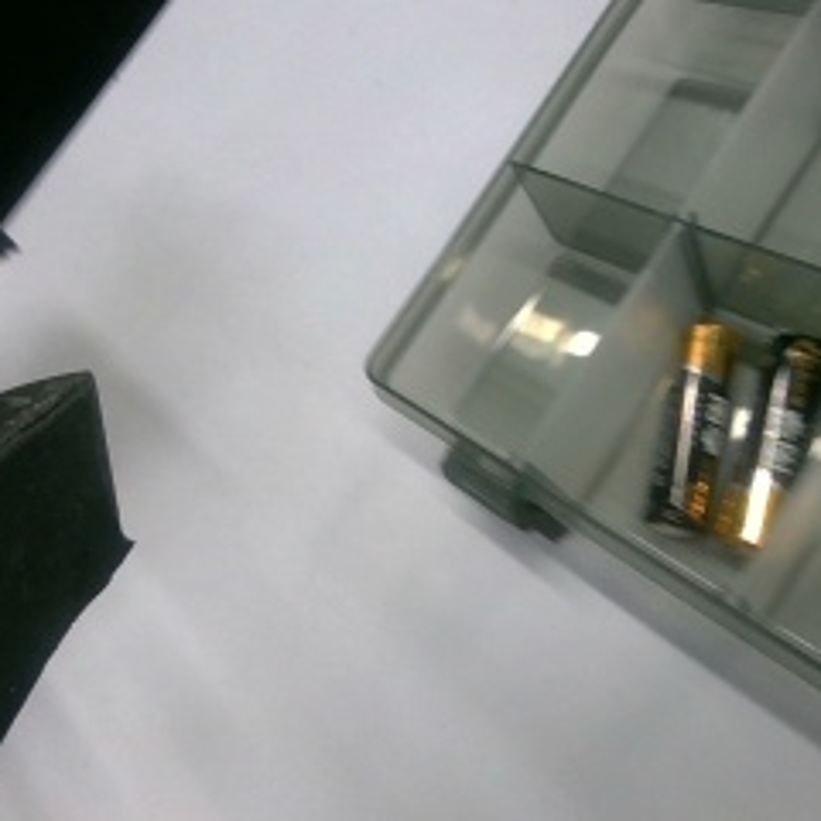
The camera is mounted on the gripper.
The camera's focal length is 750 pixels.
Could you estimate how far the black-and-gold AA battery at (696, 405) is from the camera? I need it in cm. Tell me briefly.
The distance between the lens and the black-and-gold AA battery at (696, 405) is 16.7cm.
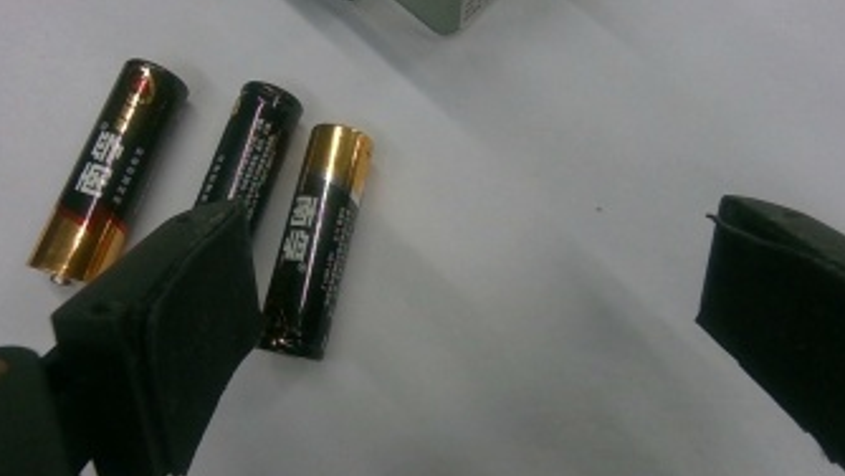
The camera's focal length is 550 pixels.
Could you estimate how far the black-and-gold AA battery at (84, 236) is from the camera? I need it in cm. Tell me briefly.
The distance between the lens and the black-and-gold AA battery at (84, 236) is 10.9cm.
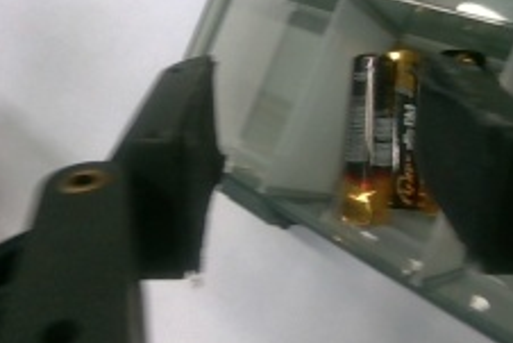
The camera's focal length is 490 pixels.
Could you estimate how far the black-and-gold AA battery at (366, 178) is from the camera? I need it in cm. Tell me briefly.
The distance between the lens and the black-and-gold AA battery at (366, 178) is 14.6cm.
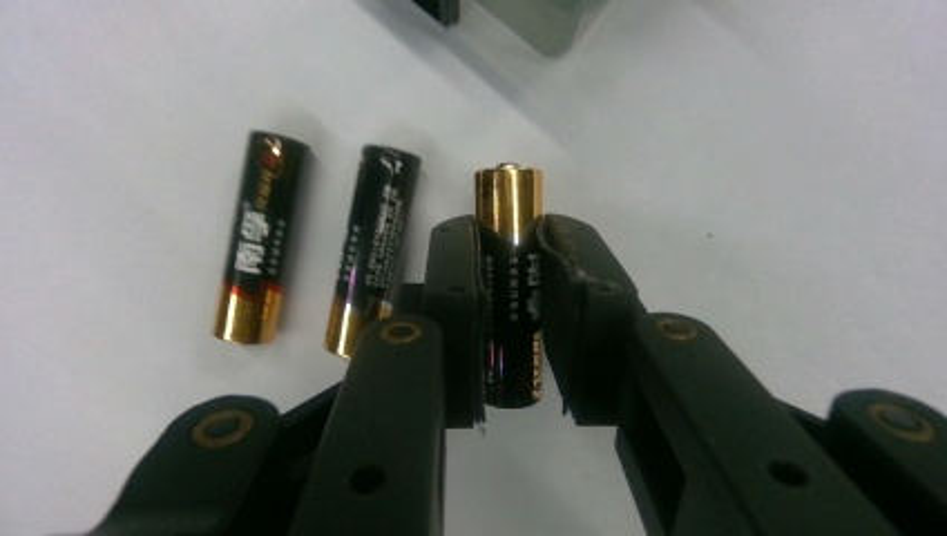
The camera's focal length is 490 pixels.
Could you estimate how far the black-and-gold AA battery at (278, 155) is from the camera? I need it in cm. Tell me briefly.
The distance between the lens and the black-and-gold AA battery at (278, 155) is 10.9cm.
